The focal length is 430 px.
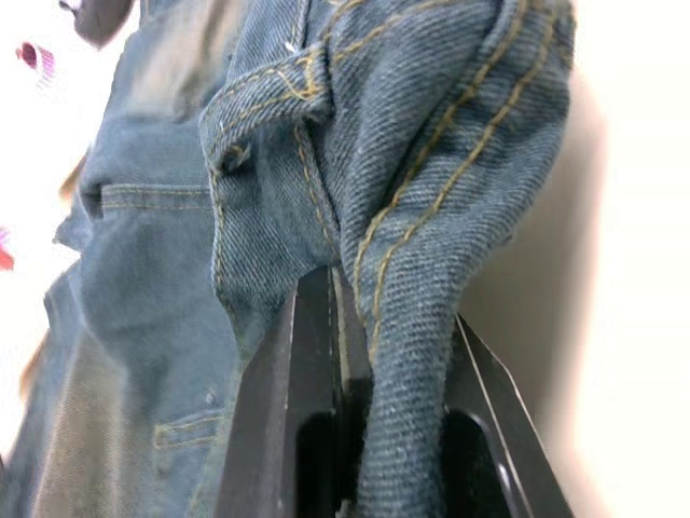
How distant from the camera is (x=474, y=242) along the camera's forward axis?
0.199 ft

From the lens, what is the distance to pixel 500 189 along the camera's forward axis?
0.066m

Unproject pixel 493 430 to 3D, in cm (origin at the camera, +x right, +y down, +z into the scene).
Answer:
(1.9, 2.2, 5.3)

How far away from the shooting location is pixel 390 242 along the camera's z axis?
0.064 m

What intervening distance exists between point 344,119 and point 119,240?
10.1 centimetres

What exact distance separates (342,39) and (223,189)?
4.5 cm

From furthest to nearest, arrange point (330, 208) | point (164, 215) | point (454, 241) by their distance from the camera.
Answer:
point (164, 215)
point (330, 208)
point (454, 241)

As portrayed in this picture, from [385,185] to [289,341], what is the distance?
0.094 ft

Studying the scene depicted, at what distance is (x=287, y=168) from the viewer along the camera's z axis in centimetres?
9.1

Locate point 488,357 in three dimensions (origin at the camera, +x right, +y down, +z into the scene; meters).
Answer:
(0.022, 0.015, 0.063)

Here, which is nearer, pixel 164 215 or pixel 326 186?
pixel 326 186

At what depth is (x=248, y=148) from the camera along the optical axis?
95 millimetres

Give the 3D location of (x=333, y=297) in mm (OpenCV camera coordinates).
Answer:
(-1, 7, 71)

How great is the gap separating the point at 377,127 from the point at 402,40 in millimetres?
13

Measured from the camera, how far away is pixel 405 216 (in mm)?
65

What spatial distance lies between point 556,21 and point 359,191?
41 mm

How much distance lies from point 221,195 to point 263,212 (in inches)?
0.44

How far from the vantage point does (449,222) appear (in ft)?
0.208

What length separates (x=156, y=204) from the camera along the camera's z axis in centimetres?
14.0

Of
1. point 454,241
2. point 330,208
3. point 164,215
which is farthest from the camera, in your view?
point 164,215

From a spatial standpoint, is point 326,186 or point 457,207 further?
point 326,186

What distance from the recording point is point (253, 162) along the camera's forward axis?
9.7 centimetres
